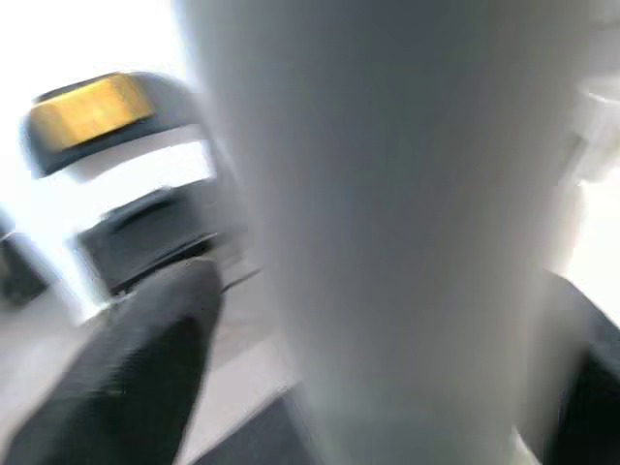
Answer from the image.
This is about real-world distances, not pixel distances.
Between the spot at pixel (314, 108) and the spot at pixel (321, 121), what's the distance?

0.8 cm

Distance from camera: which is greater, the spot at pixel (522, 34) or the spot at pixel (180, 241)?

the spot at pixel (180, 241)

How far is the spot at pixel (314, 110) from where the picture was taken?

6.6 cm

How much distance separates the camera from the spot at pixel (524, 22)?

7.2 cm

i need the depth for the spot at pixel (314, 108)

6.5 cm

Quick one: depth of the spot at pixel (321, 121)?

5.8 cm

